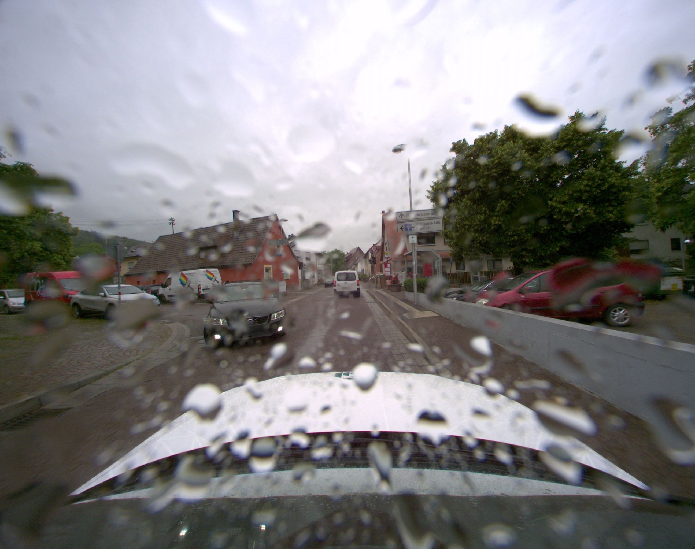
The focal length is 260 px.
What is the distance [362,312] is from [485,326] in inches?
226

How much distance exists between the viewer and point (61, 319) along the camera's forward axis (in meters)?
12.4

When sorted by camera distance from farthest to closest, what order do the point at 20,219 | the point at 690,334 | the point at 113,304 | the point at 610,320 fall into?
the point at 113,304, the point at 20,219, the point at 610,320, the point at 690,334

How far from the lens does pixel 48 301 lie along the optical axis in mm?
14313

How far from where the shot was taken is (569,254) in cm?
1340

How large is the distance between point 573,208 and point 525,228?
188 centimetres

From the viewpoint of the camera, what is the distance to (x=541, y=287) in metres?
7.22

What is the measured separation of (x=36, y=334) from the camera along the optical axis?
8238 millimetres

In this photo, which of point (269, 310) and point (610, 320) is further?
point (610, 320)

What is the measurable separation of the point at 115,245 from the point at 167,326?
3250 mm

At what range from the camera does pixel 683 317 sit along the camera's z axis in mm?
7473

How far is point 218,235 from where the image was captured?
28.2 metres

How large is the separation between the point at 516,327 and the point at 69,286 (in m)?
20.5

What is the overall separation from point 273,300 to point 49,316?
15.9 metres

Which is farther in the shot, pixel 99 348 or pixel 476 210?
pixel 476 210

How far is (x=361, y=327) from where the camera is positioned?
732 centimetres

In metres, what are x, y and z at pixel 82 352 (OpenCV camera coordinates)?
(-6.10, 1.77, 5.87)

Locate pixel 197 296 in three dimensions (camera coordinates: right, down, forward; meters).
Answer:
(-11.38, 1.73, 19.08)

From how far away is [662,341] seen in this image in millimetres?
5247

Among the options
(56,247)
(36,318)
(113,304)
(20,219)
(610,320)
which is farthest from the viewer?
(56,247)

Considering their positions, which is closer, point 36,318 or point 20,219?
point 20,219

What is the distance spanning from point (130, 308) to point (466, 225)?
16.3 m

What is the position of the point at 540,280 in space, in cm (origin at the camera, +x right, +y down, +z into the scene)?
(523, 21, 723)
